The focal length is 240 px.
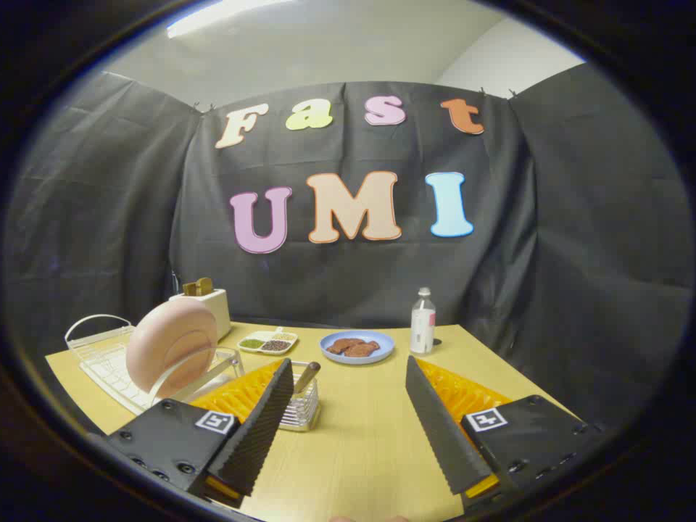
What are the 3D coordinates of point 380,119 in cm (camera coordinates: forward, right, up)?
(87.7, 13.9, 72.6)

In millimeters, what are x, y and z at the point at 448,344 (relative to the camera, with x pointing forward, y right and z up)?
(613, 294, -278)

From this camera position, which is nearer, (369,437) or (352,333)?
(369,437)

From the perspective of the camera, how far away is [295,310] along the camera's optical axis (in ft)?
3.098

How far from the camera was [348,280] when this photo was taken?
907 millimetres

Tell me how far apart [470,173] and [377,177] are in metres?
0.386

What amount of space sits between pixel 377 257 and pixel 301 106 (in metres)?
0.949

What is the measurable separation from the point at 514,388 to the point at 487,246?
621 millimetres

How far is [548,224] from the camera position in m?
0.660

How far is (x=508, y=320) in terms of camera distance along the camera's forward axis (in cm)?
75.9

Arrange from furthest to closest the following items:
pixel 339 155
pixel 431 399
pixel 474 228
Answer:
pixel 339 155 → pixel 474 228 → pixel 431 399

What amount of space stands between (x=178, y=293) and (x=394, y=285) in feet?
3.465

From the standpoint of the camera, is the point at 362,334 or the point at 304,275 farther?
the point at 304,275

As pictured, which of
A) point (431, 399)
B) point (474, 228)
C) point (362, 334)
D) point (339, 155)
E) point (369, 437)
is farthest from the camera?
point (339, 155)

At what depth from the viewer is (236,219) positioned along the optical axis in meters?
0.976

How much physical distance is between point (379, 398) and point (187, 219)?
1.183m

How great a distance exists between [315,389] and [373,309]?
57.9cm

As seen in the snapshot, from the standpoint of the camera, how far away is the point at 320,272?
924mm

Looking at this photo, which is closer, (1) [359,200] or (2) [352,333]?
(2) [352,333]

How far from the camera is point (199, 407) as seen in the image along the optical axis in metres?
0.066

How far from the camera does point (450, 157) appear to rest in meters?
0.830

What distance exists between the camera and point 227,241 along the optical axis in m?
0.974

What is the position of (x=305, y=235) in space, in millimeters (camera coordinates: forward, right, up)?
(928, -168, 114)
